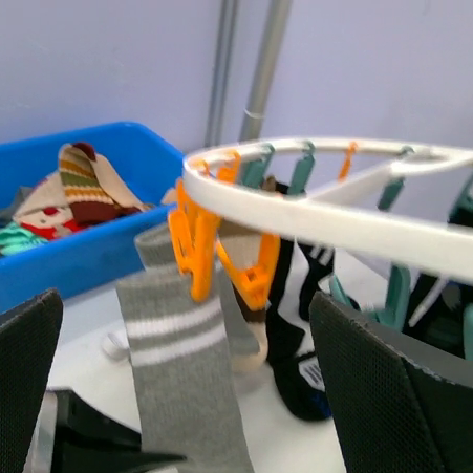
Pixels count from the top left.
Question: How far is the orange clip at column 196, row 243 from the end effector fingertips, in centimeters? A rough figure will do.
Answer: 10

